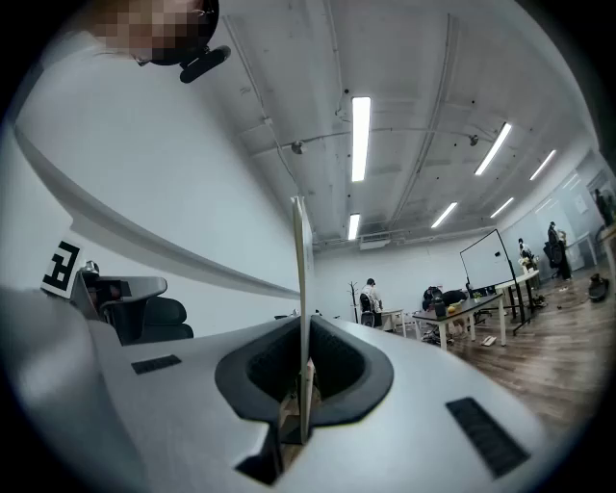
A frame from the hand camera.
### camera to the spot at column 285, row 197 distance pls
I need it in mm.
2942 mm

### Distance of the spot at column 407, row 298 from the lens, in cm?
425.2 cm

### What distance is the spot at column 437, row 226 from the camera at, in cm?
437.9 cm

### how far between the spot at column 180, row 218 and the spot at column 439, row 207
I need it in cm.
647.8 cm

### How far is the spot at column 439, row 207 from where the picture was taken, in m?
4.037 m

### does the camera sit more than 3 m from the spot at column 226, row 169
no

